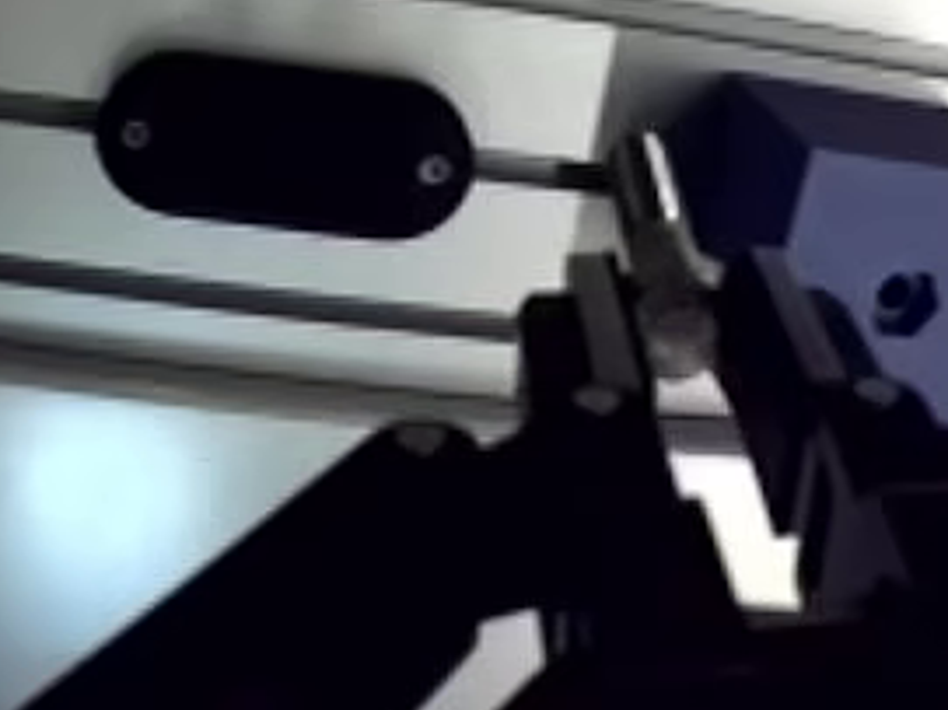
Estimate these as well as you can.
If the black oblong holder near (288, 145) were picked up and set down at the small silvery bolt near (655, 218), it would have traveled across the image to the right.
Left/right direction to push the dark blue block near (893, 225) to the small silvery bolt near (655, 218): left.
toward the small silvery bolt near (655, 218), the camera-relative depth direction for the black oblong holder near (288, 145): closer
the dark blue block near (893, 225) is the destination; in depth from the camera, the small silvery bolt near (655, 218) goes farther
